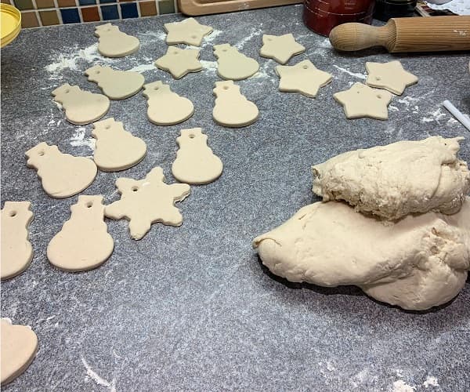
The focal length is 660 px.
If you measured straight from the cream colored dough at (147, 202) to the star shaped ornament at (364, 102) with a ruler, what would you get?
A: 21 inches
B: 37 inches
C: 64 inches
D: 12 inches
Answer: D
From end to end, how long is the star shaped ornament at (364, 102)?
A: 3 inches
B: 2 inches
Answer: A
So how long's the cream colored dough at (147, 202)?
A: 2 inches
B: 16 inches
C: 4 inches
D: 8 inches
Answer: C
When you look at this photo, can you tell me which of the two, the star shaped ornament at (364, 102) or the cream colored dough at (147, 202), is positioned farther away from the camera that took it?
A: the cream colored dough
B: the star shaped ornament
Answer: B
